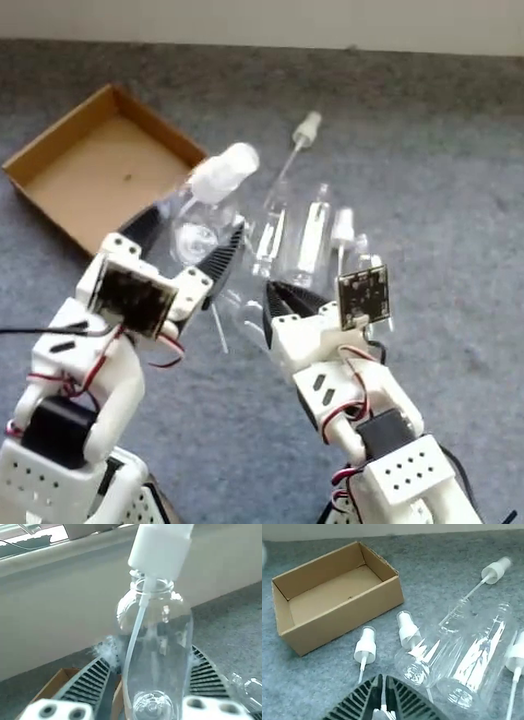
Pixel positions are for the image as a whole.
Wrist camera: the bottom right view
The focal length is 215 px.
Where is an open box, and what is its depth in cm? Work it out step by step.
Position in the image: (341, 619)
Endpoints: (276, 623), (389, 563)
Apparent size = √((389 - 276)² + (623 - 563)²) = 128 px
Physical size ≈ 15.7 cm
Depth = focal length × physical size / apparent size = 215 × 15.7 / 128 = 26.4 cm
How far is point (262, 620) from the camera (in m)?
0.340
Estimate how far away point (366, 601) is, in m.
0.259
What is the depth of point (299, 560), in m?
0.460
